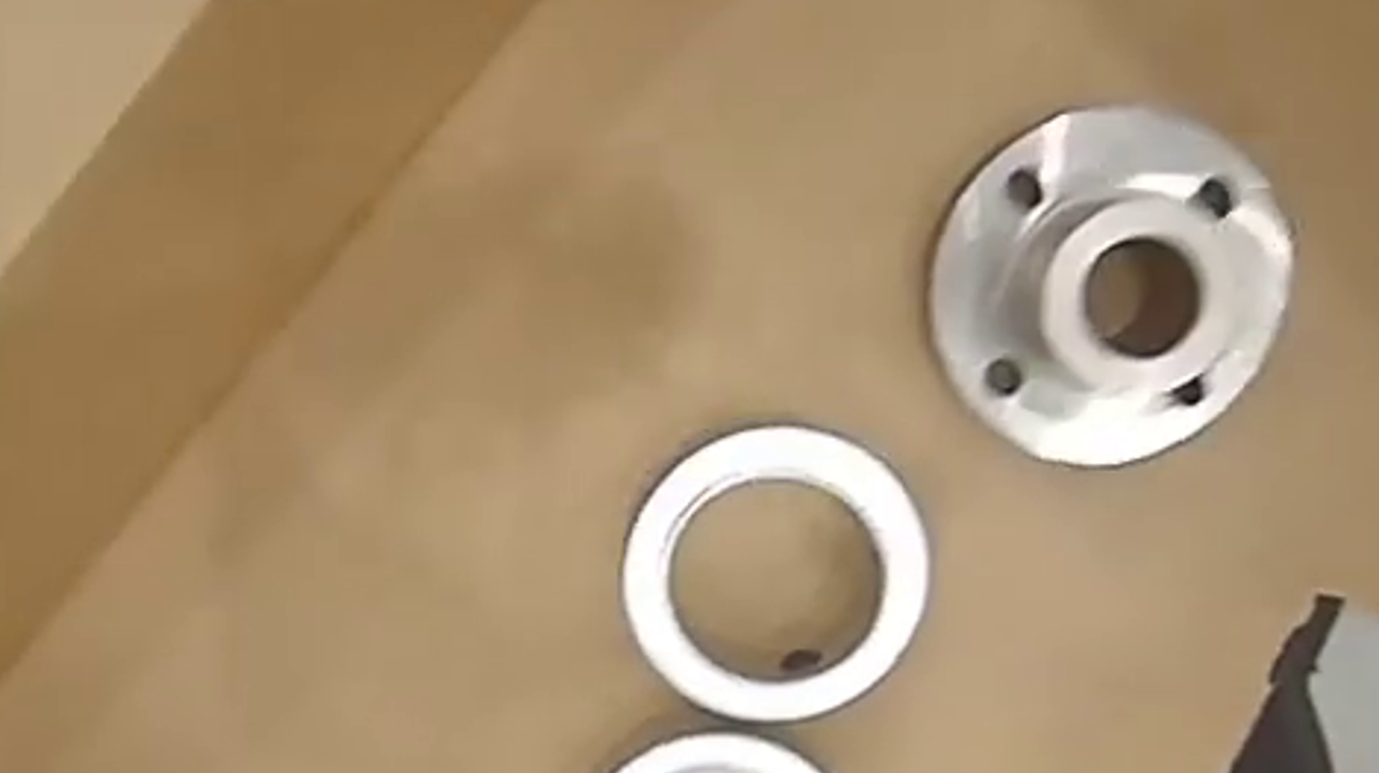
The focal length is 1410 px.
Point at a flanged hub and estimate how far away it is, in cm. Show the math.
Position in the image: (1059, 354)
Opposite edges: (977, 414), (1239, 152)
Apparent span = √((1239 − 977)² + (414 − 152)²) = 371 px
True span ≈ 5.7 cm
Distance = focal length × true span / apparent span = 1410 × 5.7 / 371 = 21.7 cm
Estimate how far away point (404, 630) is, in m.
0.250
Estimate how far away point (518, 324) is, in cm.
23.7
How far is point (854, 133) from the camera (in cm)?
22.6
